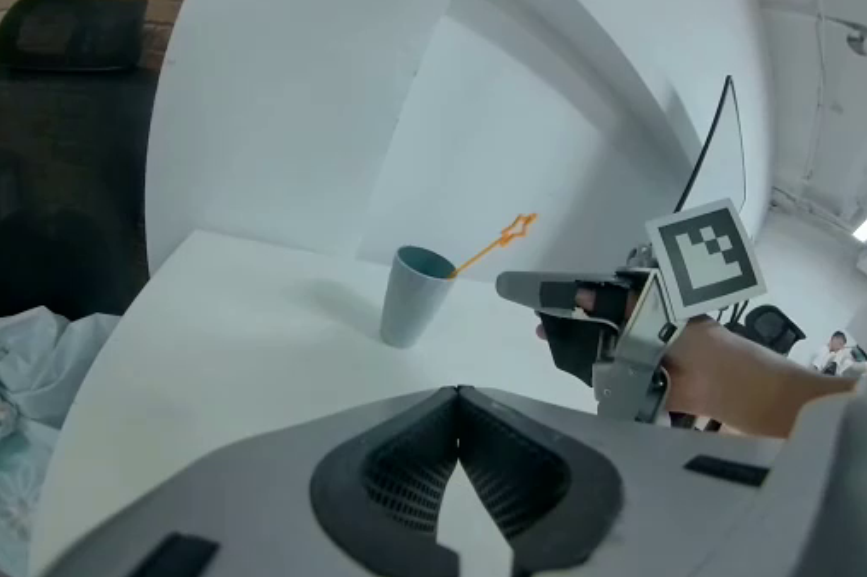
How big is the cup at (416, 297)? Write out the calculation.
Physical size ≈ 13.1 cm
Edges: (404, 347), (428, 249)
Size in the image = √((428 − 404)² + (347 − 249)²) = 101 px
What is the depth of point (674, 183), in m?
1.077
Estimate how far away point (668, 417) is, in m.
0.134
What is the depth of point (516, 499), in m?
0.066
